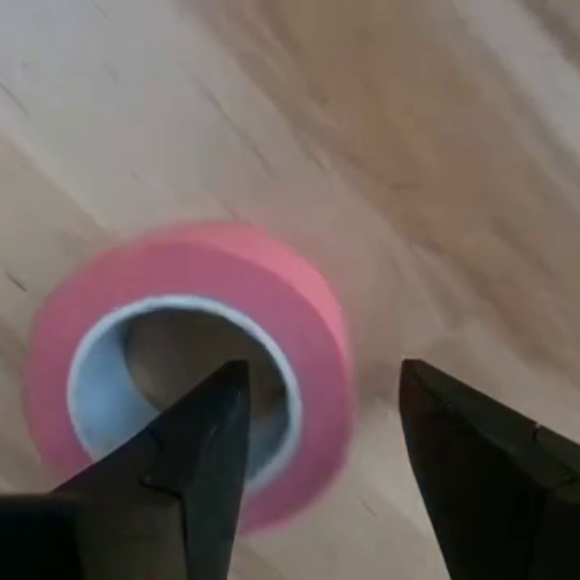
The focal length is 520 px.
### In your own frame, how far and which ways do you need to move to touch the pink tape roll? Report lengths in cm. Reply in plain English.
Roughly 2.2cm to the left, 2.7cm up and 0.7cm back.

